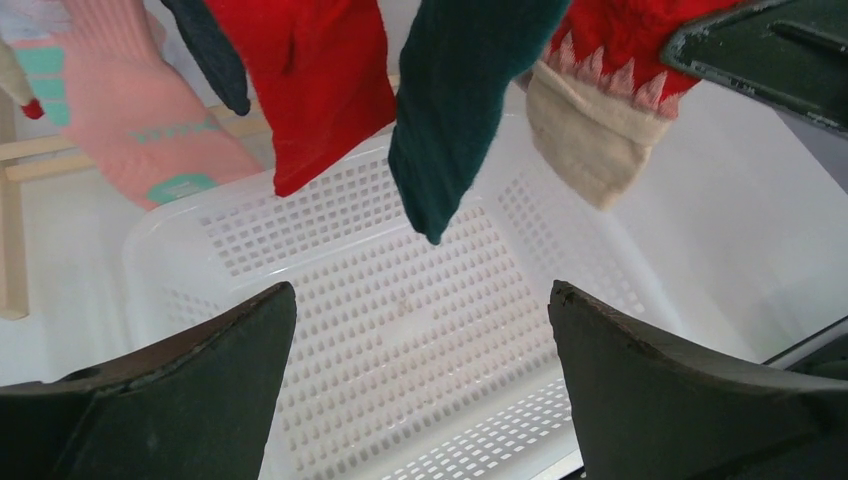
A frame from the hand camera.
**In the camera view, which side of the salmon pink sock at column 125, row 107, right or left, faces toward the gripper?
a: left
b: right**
b

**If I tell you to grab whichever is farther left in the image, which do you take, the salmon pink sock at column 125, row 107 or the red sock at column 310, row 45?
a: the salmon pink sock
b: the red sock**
a

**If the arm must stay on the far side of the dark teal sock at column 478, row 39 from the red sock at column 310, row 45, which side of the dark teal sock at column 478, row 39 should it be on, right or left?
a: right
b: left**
a

